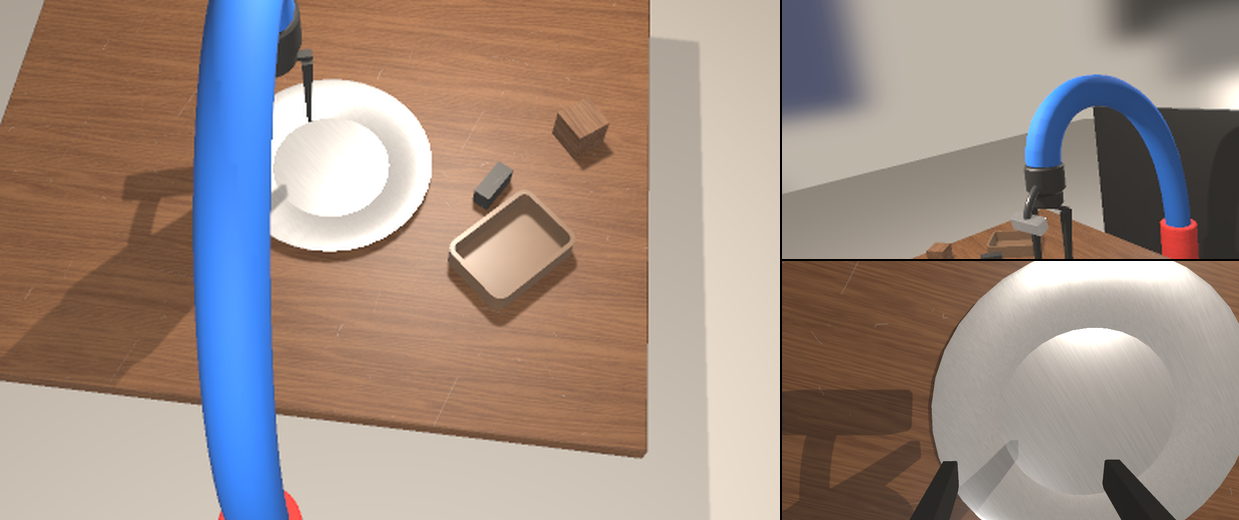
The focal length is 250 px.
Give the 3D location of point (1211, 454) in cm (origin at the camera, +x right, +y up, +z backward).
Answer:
(16.9, -5.4, -21.1)

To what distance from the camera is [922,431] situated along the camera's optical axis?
217 mm

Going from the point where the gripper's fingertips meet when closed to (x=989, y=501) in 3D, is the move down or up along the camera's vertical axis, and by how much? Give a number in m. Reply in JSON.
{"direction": "down", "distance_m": 0.059}

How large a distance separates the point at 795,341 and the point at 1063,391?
0.716ft

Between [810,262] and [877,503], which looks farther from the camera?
[877,503]

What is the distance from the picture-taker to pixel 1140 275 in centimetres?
17.7

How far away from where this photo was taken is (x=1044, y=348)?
0.197 meters

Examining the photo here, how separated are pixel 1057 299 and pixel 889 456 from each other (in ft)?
0.634

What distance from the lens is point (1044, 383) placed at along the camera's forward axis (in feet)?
0.669

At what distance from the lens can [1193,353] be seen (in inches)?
7.61

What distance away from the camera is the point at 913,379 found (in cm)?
20.6

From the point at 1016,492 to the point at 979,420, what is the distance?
73 millimetres

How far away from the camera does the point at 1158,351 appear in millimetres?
198

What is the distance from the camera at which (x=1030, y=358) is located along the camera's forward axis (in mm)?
199

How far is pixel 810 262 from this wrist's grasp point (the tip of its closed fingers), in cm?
21.7

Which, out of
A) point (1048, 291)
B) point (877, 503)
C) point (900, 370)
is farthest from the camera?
point (877, 503)

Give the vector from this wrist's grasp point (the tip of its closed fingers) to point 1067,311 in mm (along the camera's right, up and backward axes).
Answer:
(33, 96, -73)

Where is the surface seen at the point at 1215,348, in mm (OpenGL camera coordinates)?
(156, 32, -190)

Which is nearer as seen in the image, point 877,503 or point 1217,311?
point 1217,311

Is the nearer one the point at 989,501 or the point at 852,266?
the point at 852,266

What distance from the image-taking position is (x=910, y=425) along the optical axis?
0.215 m

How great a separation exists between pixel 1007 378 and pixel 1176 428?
5.95 inches

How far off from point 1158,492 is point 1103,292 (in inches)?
6.99

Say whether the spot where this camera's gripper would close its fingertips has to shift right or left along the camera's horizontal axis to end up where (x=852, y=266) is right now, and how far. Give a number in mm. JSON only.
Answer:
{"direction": "left", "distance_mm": 127}

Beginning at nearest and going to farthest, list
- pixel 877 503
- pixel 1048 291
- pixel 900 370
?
pixel 1048 291, pixel 900 370, pixel 877 503

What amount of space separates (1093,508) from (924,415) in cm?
17.2

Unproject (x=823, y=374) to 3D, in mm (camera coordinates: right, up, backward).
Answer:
(-153, 13, -204)
